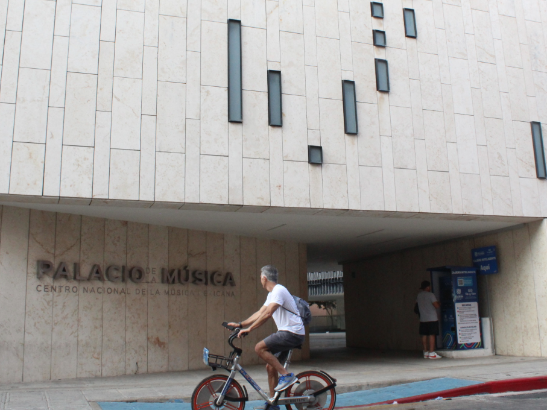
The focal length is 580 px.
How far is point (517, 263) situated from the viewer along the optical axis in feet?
43.4

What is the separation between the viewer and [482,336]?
13.9 metres

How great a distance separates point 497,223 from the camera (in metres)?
13.0

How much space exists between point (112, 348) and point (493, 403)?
6875mm

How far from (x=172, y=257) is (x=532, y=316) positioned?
7973 mm

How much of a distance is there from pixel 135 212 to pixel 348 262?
10.3m

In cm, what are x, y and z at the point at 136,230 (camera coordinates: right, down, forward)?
(-272, 50, 1170)

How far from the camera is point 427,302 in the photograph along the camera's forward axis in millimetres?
13470

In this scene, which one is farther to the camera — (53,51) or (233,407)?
(53,51)

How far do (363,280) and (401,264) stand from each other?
2212 mm

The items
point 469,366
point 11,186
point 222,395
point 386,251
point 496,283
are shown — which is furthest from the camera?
point 386,251

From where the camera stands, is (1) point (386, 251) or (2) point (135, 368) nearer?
(2) point (135, 368)

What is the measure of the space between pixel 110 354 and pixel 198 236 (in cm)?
303

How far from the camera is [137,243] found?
11.7 m

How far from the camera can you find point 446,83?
12.2 metres

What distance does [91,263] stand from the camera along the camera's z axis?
11019mm

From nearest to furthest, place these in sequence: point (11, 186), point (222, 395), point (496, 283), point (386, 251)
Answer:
point (222, 395) → point (11, 186) → point (496, 283) → point (386, 251)

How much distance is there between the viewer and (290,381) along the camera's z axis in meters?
6.03

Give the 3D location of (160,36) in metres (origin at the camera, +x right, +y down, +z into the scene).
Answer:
(-1.99, -2.99, 10.41)

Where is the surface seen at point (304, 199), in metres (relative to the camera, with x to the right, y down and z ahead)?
(0.56, -0.09, 10.50)

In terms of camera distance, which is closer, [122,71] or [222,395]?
[222,395]

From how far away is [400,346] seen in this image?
55.3ft

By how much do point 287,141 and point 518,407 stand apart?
19.4ft
